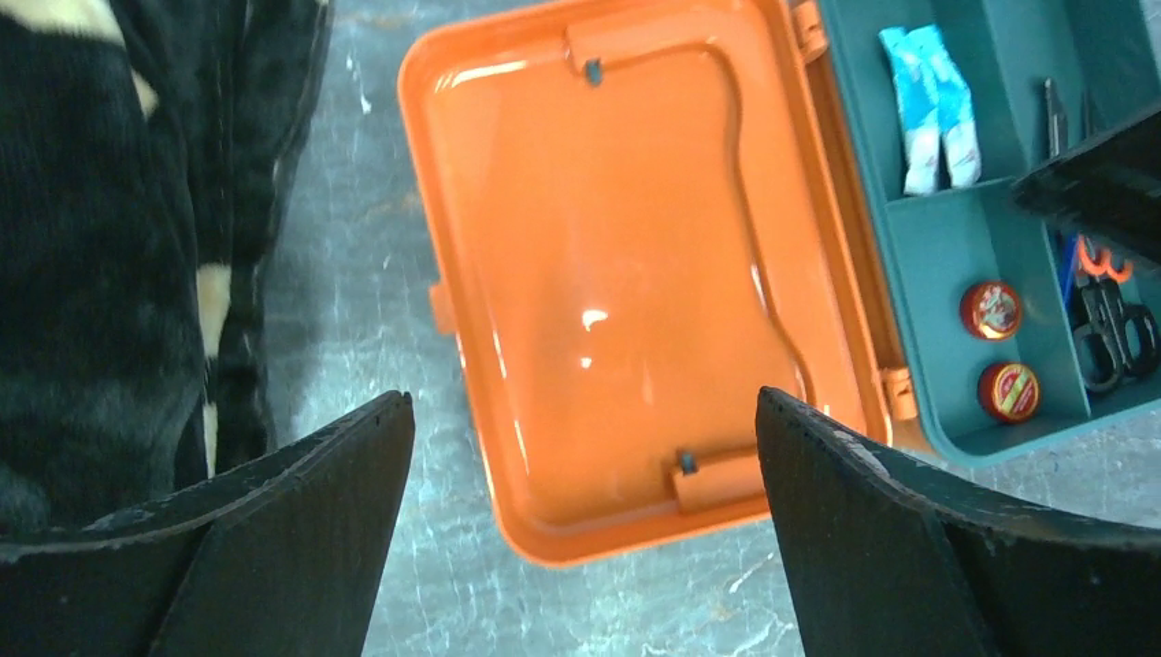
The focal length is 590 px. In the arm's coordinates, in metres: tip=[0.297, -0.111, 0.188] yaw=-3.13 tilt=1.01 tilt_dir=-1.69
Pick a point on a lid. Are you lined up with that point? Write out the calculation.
Lid: pixel (646, 293)
Going straight down, the gripper lands at: (537, 401)
Offset right in the picture ≈ 0.046 m
Offset up in the picture ≈ 0.045 m
Picture right, in the arm's axes = (cos(yaw), sin(yaw)) = (cos(-3.13), sin(-3.13)) = (-1.000, -0.012)
Picture up, in the arm's axes = (-sin(yaw), cos(yaw)) = (0.012, -1.000)
Move = offset right × picture right + offset up × picture up = 0.046 × (-1.000, -0.012) + 0.045 × (0.012, -1.000) = (-0.045, -0.046) m
Target = tip + move = (0.297, -0.111) + (-0.045, -0.046) = (0.252, -0.157) m
Length of the move = √((-0.045)² + (-0.046)²) = 0.064 m
Lined up (within 0.02 m)? 0.064 ≥ 0.02, so no
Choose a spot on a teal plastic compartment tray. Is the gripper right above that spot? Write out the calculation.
Teal plastic compartment tray: pixel (961, 240)
Going straight down, the gripper lands at: (537, 401)
Offset right in the picture ≈ 0.183 m
Offset up in the picture ≈ 0.069 m
Picture right, in the arm's axes = (cos(yaw), sin(yaw)) = (cos(-3.13), sin(-3.13)) = (-1.000, -0.012)
Picture up, in the arm's axes = (-sin(yaw), cos(yaw)) = (0.012, -1.000)
Move = offset right × picture right + offset up × picture up = 0.183 × (-1.000, -0.012) + 0.069 × (0.012, -1.000) = (-0.182, -0.071) m
Target = tip + move = (0.297, -0.111) + (-0.182, -0.071) = (0.115, -0.182) m
Length of the move = √((-0.182)² + (-0.071)²) = 0.195 m
Lined up (within 0.02 m)? 0.195 ≥ 0.02, so no
